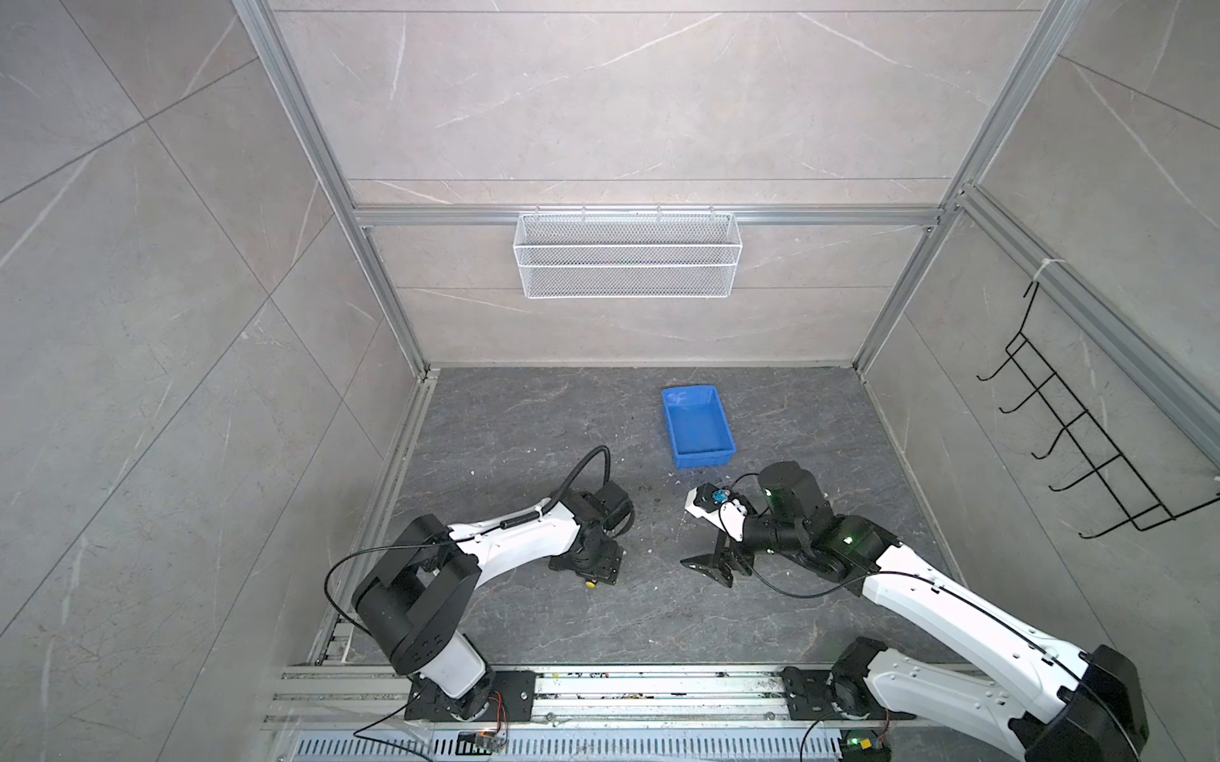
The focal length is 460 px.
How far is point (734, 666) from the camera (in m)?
0.785
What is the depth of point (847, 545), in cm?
54.7
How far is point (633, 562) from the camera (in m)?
0.899
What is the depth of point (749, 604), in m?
0.849
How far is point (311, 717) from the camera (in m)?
0.732
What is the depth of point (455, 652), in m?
0.567
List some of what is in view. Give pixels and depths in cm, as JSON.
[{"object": "white wire mesh basket", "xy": [695, 258], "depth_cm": 90.5}, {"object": "aluminium base rail", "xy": [539, 710], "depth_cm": 73.7}]
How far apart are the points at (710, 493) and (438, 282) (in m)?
0.813
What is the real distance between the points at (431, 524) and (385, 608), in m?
0.087
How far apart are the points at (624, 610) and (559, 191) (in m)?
0.810
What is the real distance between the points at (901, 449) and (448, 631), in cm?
109.0
